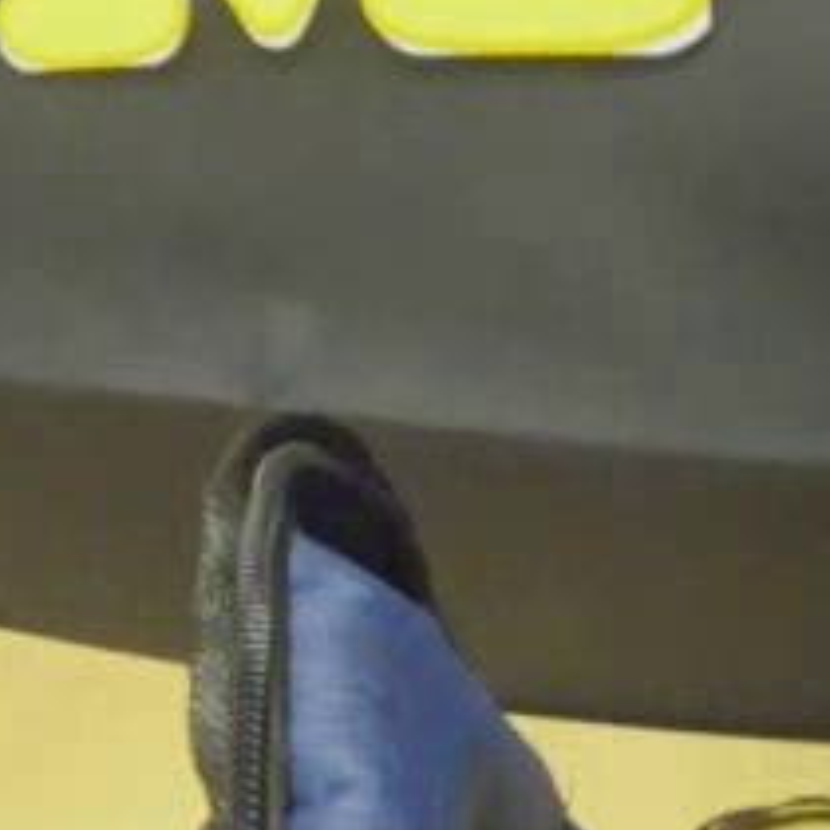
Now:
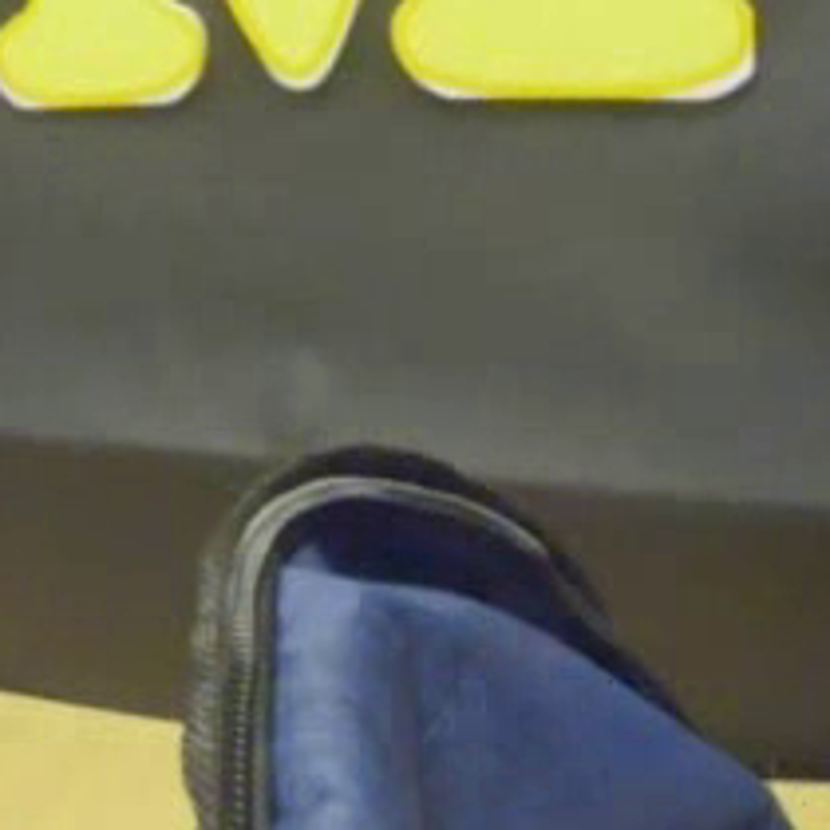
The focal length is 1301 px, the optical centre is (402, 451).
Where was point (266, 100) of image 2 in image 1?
[247, 61]
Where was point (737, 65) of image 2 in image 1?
[693, 20]
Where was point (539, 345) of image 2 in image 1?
[506, 299]
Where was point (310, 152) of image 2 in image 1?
[289, 110]
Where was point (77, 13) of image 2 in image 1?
out of view
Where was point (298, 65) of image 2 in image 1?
[275, 26]
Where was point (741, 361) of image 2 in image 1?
[701, 316]
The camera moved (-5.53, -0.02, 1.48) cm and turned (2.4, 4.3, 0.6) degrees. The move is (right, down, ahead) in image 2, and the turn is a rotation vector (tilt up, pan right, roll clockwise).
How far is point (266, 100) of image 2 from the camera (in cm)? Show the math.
Match in image 1: (247, 61)
Lens distortion: too large to triangulate
Depth ≈ 54.6 cm
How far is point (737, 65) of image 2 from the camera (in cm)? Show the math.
Match in image 1: (693, 20)
Lens distortion: too large to triangulate
Depth ≈ 47.9 cm
